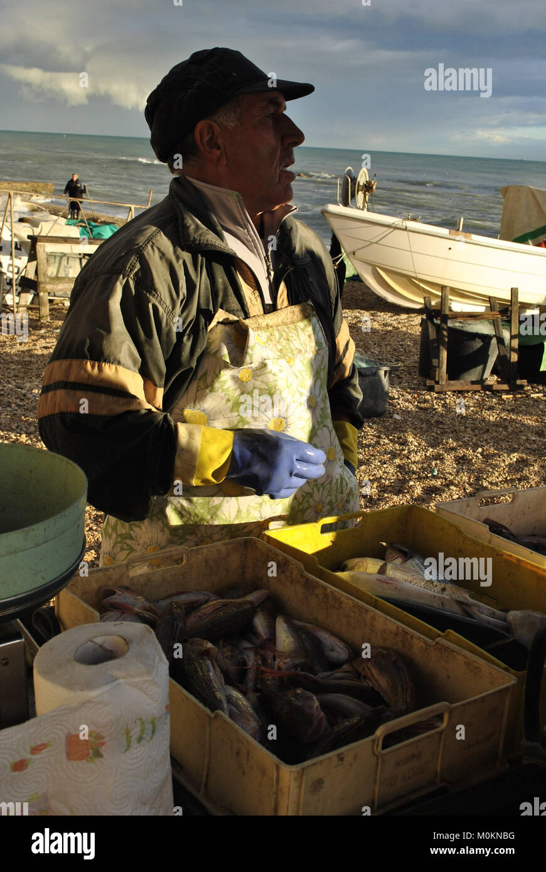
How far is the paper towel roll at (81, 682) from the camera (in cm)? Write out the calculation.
Opposite edges: (102, 622), (102, 814)
Actual size ≈ 28.3 cm
Size in pixels = 814 - 622 = 192 px
Focal length ≈ 690 px
Distance from the camera = focal length × actual size / size in pixels = 690 × 28.3 / 192 = 101.7 cm
